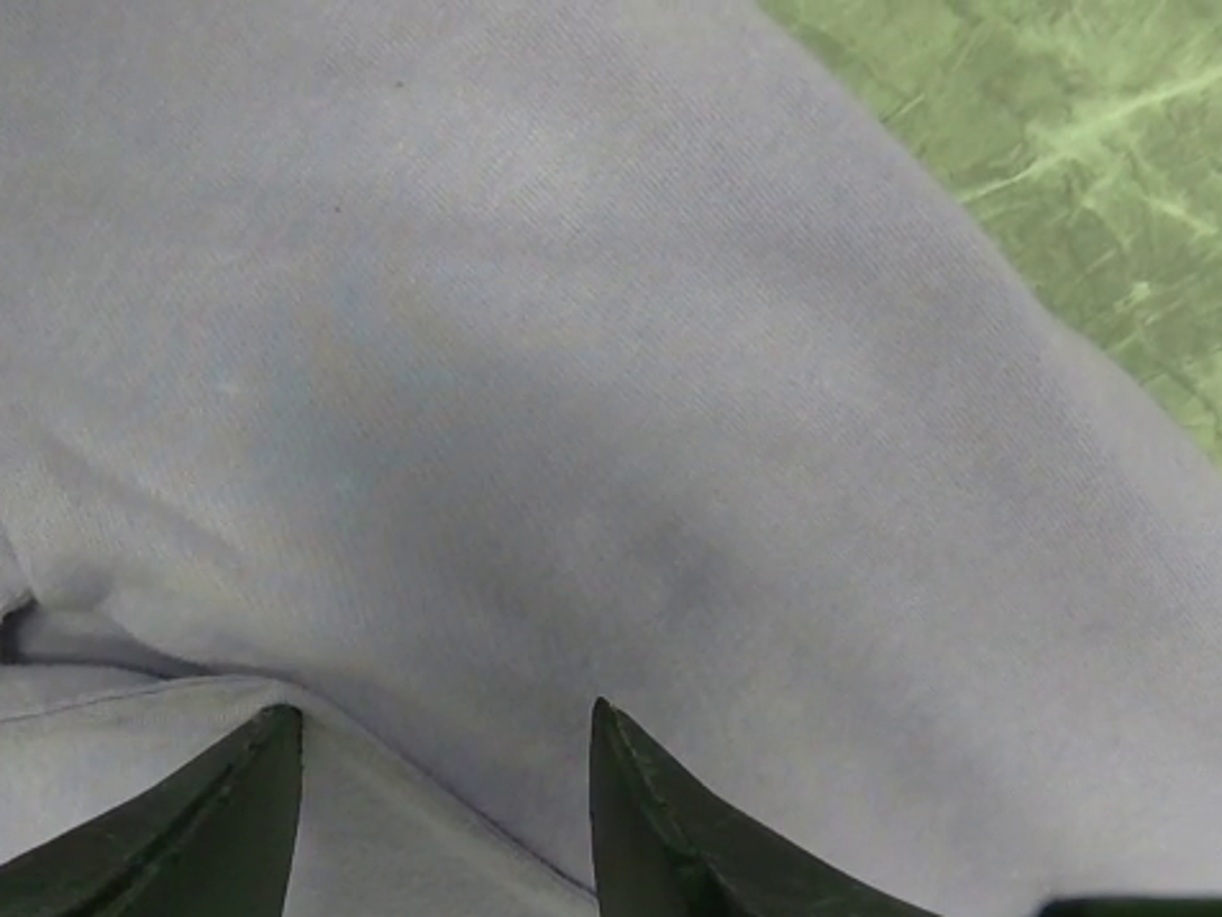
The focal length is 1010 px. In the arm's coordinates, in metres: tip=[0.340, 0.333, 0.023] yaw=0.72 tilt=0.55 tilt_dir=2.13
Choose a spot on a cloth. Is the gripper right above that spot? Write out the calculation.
Cloth: pixel (423, 370)
Where the gripper would land: (439, 726)
Error right in the picture ≈ -0.001 m
Error up in the picture ≈ 0.053 m
Picture right, in the arm's axes = (cos(yaw), sin(yaw)) = (cos(0.72), sin(0.72)) = (0.752, 0.659)
Picture up, in the arm's axes = (-sin(yaw), cos(yaw)) = (-0.659, 0.752)
Move = error right × picture right + error up × picture up = -0.001 × (0.752, 0.659) + 0.053 × (-0.659, 0.752) = (-0.036, 0.039) m
Goal = tip + move = (0.340, 0.333) + (-0.036, 0.039) = (0.304, 0.372) m
Distance to move = √((-0.036)² + 0.039²) = 0.053 m
Lined up (within 0.02 m)? 0.053 ≥ 0.02, so no
